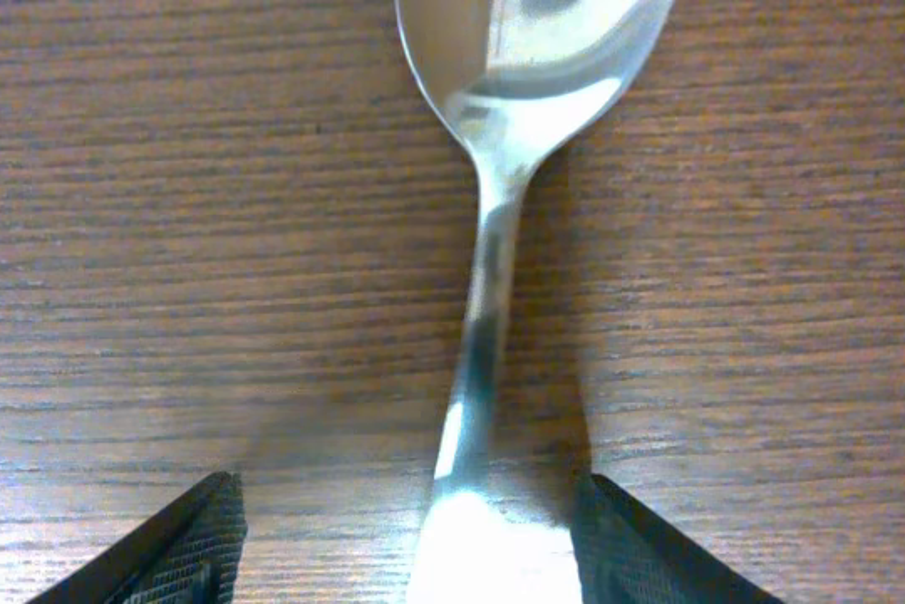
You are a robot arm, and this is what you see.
- Gripper-to-loose spoon at <495, 252> alignment offset, please.
- Just 1.6 cm to the right and 4.0 cm up.
- After going 3 cm forward, am I still short of the loose spoon at <495, 252>?
- No
